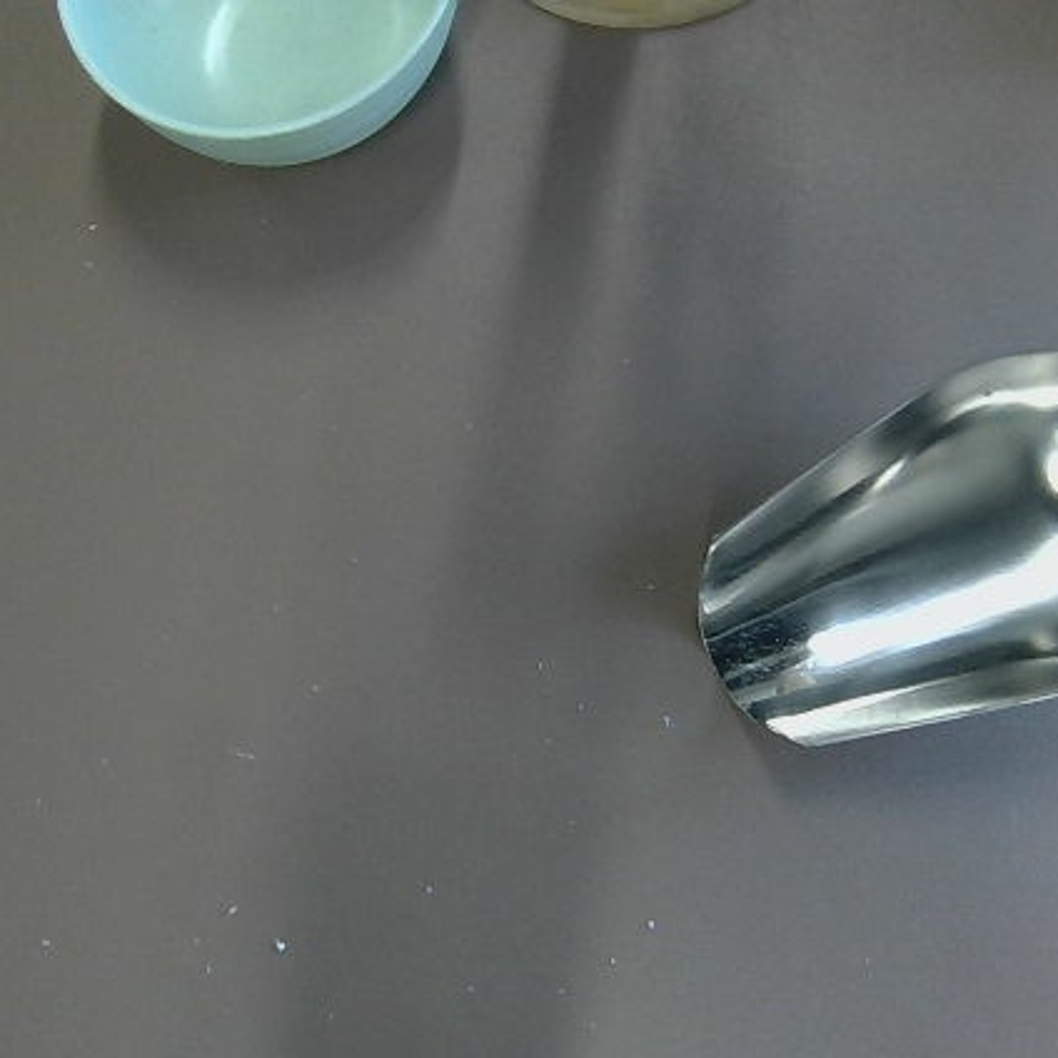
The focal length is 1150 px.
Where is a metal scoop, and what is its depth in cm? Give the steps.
Pixel: (1016, 537)
Opposite edges: (959, 376), (1029, 700)
Apparent span = √((1029 − 959)² + (700 − 376)²) = 331 px
True span ≈ 9.7 cm
Distance = focal length × true span ÷ apparent span = 1150 × 9.7 ÷ 331 = 33.7 cm
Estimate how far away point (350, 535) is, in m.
0.389
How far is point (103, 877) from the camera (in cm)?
38.1
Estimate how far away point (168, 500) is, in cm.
39.9
